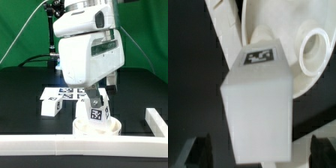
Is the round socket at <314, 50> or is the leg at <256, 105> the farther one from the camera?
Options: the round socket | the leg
the round socket
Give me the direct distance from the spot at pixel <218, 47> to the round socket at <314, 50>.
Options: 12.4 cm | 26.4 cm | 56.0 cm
12.4 cm
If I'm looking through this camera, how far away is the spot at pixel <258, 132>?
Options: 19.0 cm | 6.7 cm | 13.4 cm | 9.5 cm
6.7 cm
